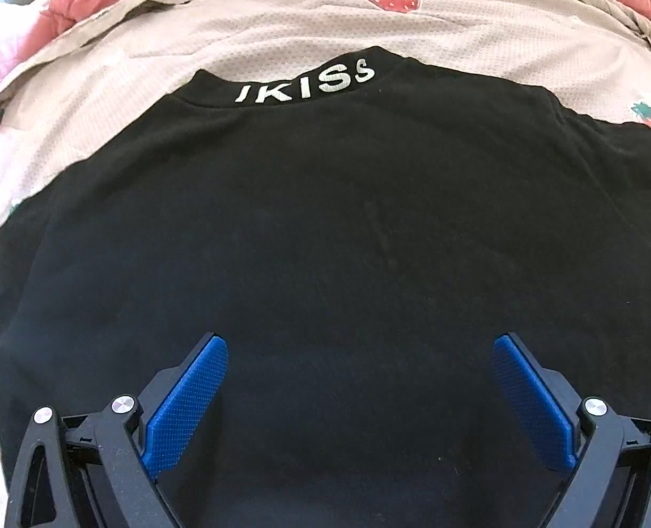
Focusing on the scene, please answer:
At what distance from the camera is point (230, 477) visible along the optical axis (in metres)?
0.104

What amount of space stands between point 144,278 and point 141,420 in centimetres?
9.1

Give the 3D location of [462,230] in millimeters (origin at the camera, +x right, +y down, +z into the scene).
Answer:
(62, -15, 138)

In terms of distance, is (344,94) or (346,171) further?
(344,94)

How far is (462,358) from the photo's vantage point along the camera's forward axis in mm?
116

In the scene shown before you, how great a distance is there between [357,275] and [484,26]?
27.4 cm

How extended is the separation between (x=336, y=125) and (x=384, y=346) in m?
0.119

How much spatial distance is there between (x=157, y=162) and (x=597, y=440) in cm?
22.7

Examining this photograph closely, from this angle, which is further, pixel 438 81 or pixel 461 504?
pixel 438 81

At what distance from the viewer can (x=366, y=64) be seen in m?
0.190

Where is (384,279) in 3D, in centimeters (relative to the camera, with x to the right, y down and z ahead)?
(2.4, 0.6, 13.3)

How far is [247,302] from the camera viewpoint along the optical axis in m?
0.133

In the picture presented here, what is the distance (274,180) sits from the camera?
0.157m

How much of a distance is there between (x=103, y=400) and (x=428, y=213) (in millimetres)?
177

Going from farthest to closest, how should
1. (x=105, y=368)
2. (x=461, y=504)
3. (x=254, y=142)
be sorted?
1. (x=254, y=142)
2. (x=105, y=368)
3. (x=461, y=504)

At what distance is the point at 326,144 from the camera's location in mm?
164

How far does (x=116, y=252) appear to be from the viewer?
150mm

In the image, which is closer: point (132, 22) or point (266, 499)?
point (266, 499)

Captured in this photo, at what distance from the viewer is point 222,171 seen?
16.3 centimetres

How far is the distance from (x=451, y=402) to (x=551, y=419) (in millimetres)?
51

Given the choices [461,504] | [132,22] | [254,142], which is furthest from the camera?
[132,22]

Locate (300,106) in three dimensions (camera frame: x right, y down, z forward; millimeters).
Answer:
(-17, -93, 178)

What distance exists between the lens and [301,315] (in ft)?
0.425
